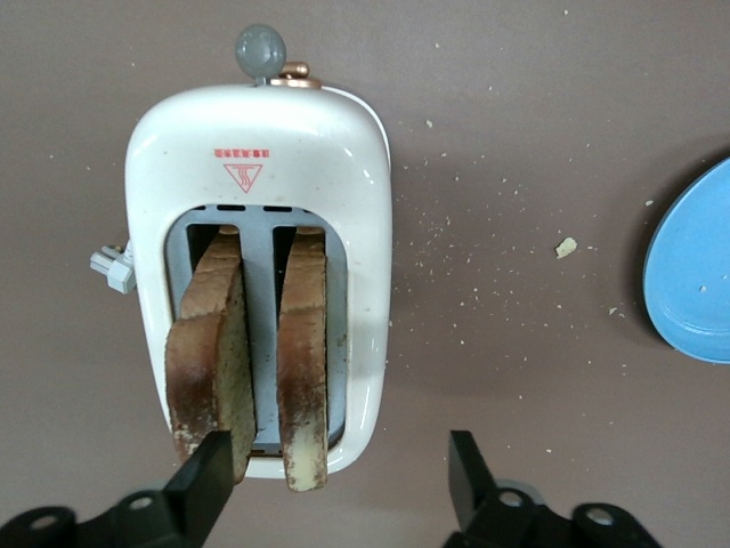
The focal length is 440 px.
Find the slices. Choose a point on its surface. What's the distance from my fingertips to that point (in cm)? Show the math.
Where the fingertips would meet: pixel (341, 446), depth ~ 16.4 cm
Slices: pixel (302, 343), depth ~ 17.0 cm
Ahead = object depth - fingertip depth = 17.0 - 16.4 = 0.6 cm
Right of the fingertips ~ -1.5 cm
Down from the fingertips ~ -3.8 cm
Distance = sqrt(ahead**2 + right**2 + down**2) = sqrt(0.6**2 + (-1.5)**2 + (-3.8)**2) = 4.1 cm
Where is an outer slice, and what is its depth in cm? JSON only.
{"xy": [211, 354], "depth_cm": 17.3}
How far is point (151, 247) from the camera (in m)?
0.209
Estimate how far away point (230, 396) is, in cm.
19.7
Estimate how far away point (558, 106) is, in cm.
33.7
